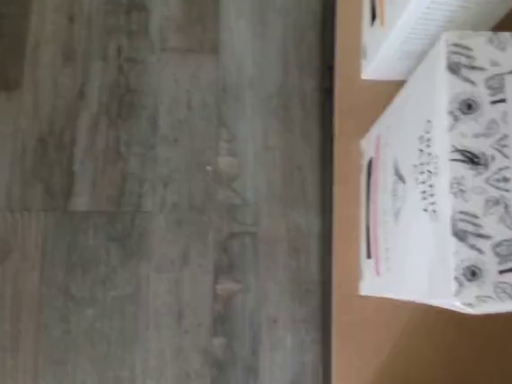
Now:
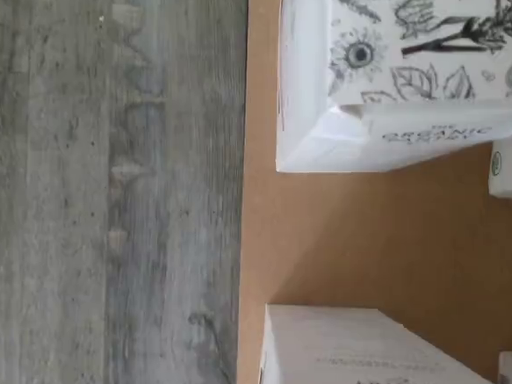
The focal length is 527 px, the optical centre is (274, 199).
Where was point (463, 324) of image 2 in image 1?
out of view
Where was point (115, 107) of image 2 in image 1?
[218, 237]
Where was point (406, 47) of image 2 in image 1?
[501, 270]
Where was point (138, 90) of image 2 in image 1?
[236, 222]
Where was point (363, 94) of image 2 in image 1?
[476, 297]
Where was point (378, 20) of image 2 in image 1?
[483, 253]
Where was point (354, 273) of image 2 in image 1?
[424, 379]
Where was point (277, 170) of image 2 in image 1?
[359, 294]
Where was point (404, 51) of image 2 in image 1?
[500, 272]
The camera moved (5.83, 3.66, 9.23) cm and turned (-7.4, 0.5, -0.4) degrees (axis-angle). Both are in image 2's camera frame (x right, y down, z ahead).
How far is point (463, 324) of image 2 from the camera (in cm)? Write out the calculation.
Match in image 1: out of view, so can't triangulate
Depth by eye ≈ 30.9 cm
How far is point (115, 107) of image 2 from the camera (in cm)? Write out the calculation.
Match in image 1: (218, 237)
Lens distortion: small
Corrected for the turn = (218, 237) rotated by (7.4, -0.5, 0.4) degrees = (213, 168)
Parallax in x = 213 - 115 = 98 px
Pixels from centre = 213 - 274 = -61 px
Depth = (focal length · move right - pixels from centre · move ahead) / parallax = (527 · 5.83 - (-61) · 9.23) / 98 = (3072.41 - (-563.03)) / 98 = 3635.44 / 98 = 37.1 cm
